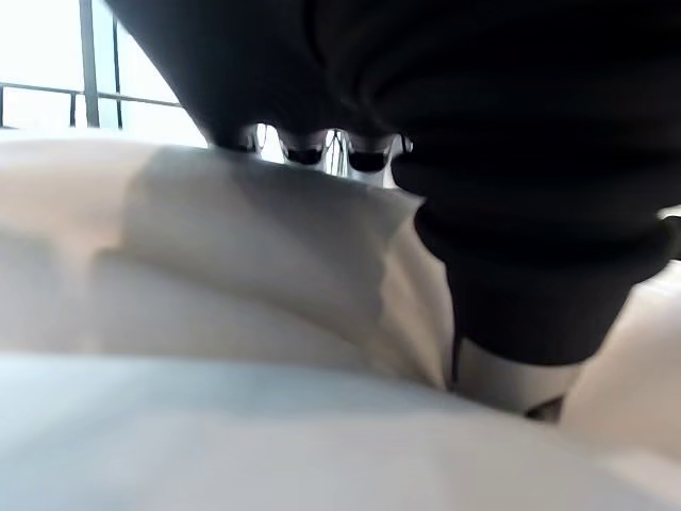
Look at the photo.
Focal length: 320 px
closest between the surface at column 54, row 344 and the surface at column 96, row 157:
The surface at column 54, row 344.
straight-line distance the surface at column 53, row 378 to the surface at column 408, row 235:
8.7 centimetres.
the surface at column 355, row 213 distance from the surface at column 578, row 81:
6.9 centimetres.
